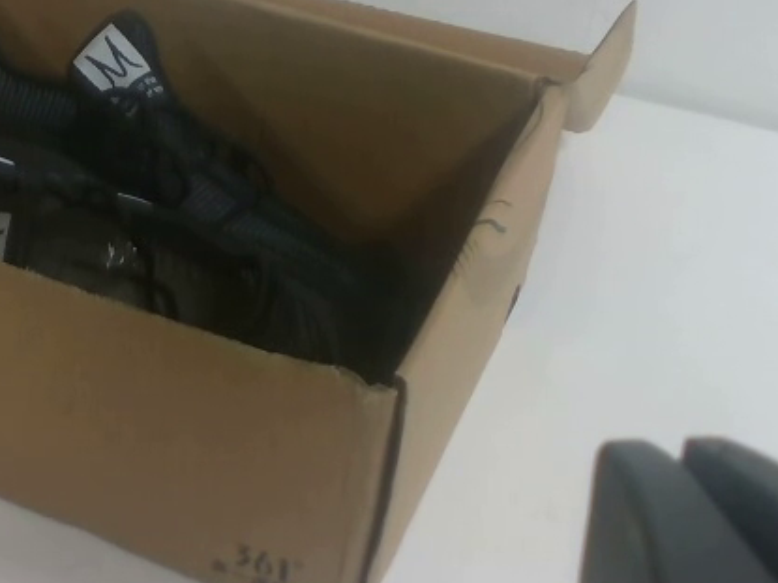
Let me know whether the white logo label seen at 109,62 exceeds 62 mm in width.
no
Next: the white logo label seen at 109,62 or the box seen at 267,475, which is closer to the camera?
That would be the box.
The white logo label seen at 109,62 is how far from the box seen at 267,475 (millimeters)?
Close to 212 mm.
